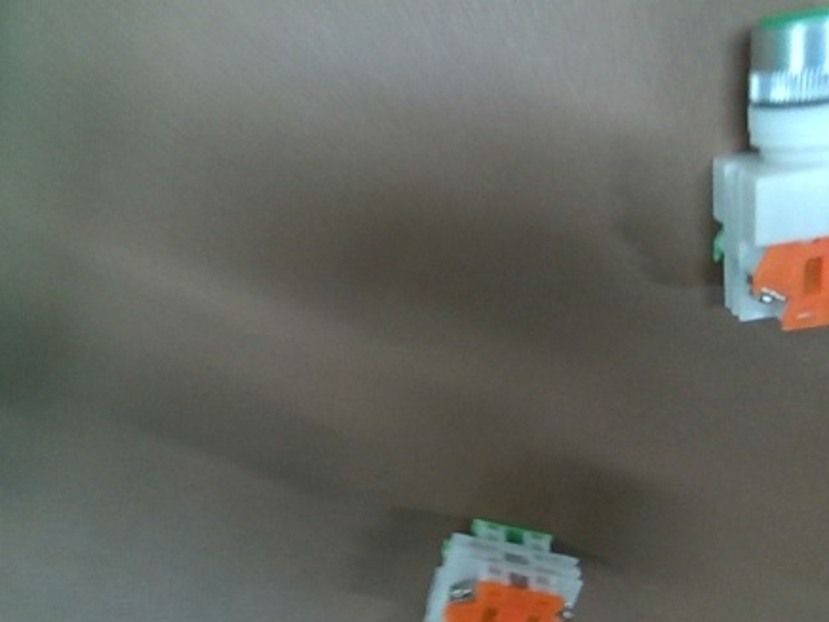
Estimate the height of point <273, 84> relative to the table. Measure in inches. 0.0 in
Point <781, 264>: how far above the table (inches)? 1.0 in
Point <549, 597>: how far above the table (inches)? 1.0 in
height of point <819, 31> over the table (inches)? 0.8 in
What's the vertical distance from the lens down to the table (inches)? 7.0 in
